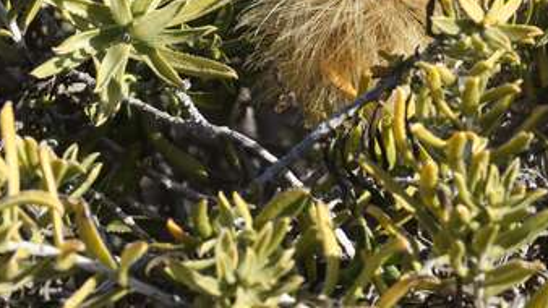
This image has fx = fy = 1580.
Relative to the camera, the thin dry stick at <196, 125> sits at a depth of 24 cm.
